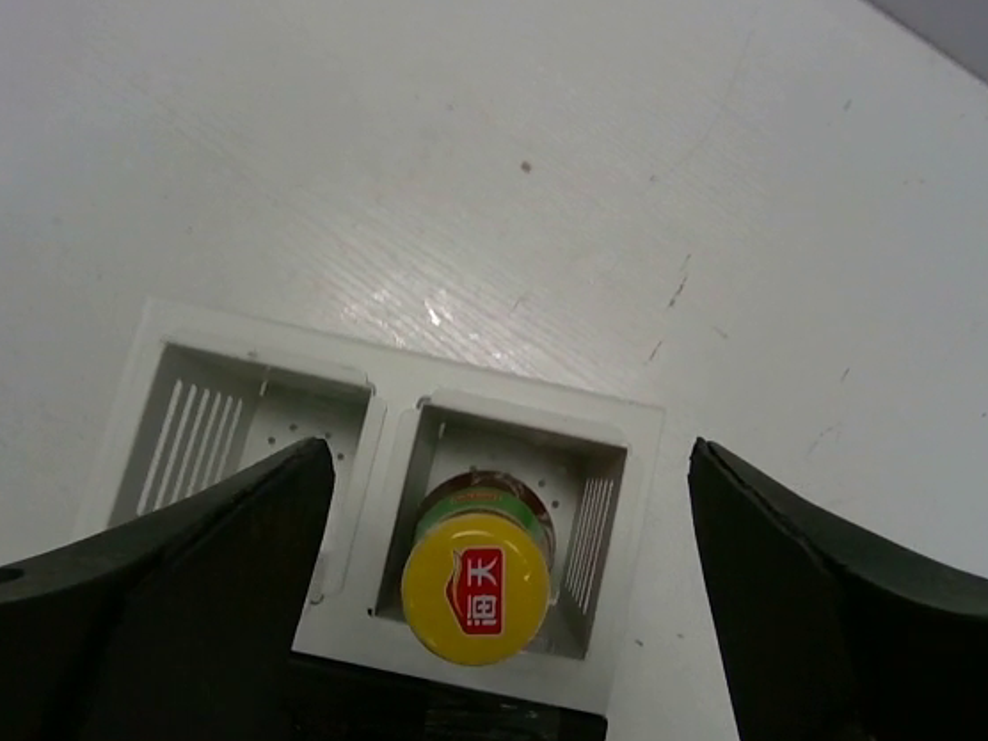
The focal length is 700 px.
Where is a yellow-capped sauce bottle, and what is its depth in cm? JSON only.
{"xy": [477, 569], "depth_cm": 15.3}
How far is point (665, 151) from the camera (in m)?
0.403
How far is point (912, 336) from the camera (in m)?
0.399
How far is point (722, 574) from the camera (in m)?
0.125
